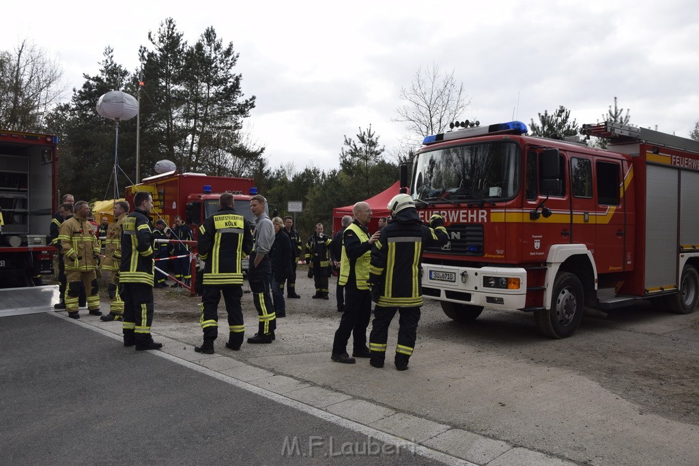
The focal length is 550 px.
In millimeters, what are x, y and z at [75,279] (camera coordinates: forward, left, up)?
(8758, 4370, -740)

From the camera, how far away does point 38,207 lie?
1200 centimetres

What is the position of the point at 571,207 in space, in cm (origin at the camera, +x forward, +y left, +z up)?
(788, -318, 36)

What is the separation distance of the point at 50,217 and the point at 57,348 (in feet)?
19.9

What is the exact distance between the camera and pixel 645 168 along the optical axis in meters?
9.14

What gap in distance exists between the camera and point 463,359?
669cm

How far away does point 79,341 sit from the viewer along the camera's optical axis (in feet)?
23.5

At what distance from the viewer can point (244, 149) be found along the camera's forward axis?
3303cm

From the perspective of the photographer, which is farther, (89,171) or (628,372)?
(89,171)

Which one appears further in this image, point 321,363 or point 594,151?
point 594,151

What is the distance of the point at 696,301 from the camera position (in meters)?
10.8

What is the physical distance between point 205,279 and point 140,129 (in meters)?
28.8

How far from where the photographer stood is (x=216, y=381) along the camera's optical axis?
5.45 m

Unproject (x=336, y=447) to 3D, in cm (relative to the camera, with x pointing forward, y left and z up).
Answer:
(390, 9, -153)

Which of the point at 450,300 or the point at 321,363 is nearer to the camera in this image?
the point at 321,363

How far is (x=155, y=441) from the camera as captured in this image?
3.98 metres

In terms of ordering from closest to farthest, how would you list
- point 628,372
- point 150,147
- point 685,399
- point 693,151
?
1. point 685,399
2. point 628,372
3. point 693,151
4. point 150,147

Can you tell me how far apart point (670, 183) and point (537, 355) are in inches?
192

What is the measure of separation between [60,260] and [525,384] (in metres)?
7.97

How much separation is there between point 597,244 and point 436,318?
118 inches

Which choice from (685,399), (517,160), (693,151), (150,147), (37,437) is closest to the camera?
(37,437)

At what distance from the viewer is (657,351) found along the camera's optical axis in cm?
732

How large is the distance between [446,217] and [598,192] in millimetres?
2514
